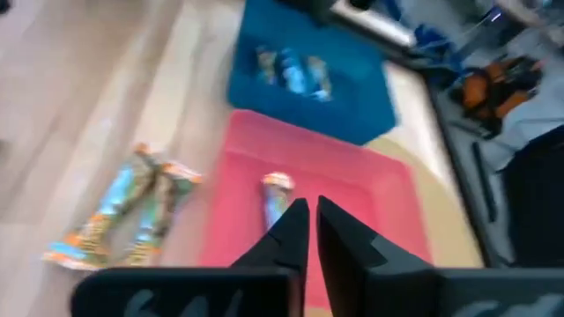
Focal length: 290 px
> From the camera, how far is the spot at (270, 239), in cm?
The spot at (270, 239) sits about 7.0 cm away.
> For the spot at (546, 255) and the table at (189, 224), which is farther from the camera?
The spot at (546, 255) sits farther back.
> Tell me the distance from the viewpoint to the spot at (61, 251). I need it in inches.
8.5 in, roughly.
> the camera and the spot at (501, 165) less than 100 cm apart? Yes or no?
No.
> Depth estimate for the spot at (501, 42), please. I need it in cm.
Approximately 316.9 cm.
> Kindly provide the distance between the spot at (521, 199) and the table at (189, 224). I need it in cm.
266.2 cm or so.
